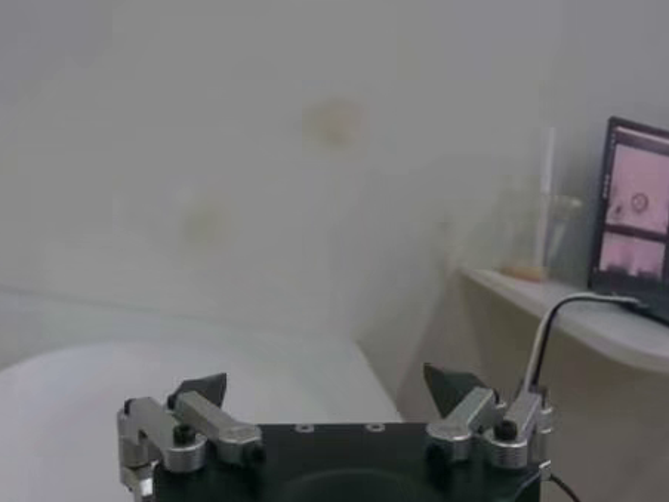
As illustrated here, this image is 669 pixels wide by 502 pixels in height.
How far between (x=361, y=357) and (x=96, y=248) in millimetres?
409

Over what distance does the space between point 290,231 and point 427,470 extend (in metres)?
0.59

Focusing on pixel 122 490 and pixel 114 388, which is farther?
pixel 114 388

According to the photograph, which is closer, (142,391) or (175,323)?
(142,391)

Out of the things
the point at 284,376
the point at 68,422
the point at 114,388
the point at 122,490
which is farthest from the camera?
the point at 284,376

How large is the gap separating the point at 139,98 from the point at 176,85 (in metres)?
0.05

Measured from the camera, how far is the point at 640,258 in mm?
737

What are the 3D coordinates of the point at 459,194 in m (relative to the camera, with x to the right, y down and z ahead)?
(0.189, -0.085, 0.760)

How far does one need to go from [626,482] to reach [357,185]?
0.71 m

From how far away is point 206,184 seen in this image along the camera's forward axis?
683mm

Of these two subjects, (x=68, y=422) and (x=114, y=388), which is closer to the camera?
(x=68, y=422)

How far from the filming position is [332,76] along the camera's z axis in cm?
69.0

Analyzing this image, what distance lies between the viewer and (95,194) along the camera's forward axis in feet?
2.15

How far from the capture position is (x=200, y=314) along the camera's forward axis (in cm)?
71.2

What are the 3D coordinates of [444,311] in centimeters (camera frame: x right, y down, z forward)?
(17.6, 9.8, 79.4)

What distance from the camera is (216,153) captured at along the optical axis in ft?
2.22

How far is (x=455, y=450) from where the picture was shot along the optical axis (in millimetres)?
150

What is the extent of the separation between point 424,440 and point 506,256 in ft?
2.11

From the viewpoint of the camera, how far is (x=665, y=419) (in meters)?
0.86

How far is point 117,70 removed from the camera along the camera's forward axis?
0.64 m

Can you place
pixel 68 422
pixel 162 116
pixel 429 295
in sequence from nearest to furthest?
pixel 68 422 < pixel 162 116 < pixel 429 295

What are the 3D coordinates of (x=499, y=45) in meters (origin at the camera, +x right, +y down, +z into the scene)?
(0.238, -0.298, 0.729)

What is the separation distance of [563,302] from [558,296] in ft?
0.32
